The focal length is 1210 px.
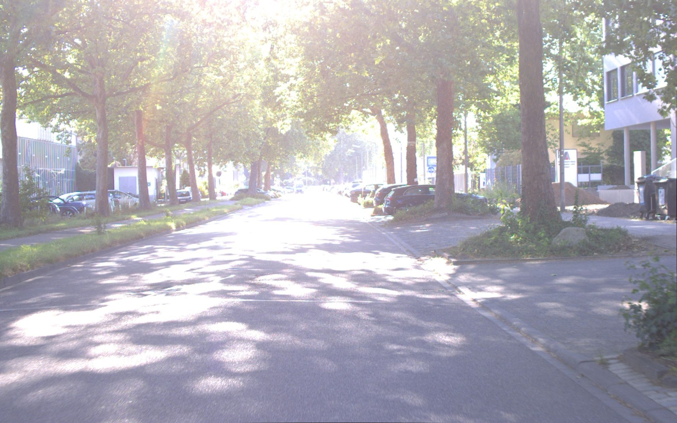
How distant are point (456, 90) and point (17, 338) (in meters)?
34.3

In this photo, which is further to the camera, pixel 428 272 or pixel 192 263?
pixel 192 263

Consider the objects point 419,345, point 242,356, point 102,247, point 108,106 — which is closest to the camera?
point 242,356

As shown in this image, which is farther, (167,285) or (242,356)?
(167,285)

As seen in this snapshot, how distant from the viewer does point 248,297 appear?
16502 mm

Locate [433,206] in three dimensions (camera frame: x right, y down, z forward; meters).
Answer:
(3.72, -0.04, 46.05)

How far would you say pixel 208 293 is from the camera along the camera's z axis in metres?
17.0

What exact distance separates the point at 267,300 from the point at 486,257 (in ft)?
28.7

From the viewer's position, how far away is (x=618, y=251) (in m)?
23.0

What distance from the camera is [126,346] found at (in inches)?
457

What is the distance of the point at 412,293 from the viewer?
17.8m

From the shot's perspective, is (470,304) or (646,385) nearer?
(646,385)

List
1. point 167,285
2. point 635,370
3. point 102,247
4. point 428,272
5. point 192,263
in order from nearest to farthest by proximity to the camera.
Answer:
1. point 635,370
2. point 167,285
3. point 428,272
4. point 192,263
5. point 102,247

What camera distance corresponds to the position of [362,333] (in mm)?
12701

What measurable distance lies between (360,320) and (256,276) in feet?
21.7

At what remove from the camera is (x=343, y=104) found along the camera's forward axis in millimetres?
64435

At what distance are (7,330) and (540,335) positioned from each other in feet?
19.3

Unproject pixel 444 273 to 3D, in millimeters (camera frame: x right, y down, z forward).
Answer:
(1994, 1200, 22159)

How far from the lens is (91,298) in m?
16.9

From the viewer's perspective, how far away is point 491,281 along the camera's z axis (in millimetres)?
19620

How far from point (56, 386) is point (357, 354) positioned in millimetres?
2936

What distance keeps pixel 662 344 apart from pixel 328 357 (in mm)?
2908

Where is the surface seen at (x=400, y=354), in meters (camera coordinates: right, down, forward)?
(0.59, 1.34, 11.03)
